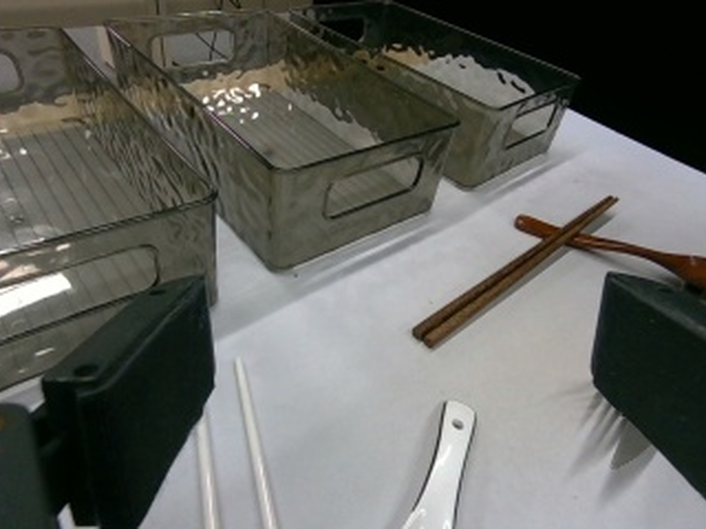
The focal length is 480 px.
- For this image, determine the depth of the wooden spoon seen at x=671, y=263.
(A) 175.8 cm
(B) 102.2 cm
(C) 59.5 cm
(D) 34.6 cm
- D
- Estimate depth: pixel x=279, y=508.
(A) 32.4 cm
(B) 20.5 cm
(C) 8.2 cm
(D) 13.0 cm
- B
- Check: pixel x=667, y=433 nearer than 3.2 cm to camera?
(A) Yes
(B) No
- B
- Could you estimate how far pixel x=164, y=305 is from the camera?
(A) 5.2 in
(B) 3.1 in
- B
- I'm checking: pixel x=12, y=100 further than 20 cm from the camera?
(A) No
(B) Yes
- B
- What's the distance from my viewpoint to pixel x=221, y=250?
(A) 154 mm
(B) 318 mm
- B
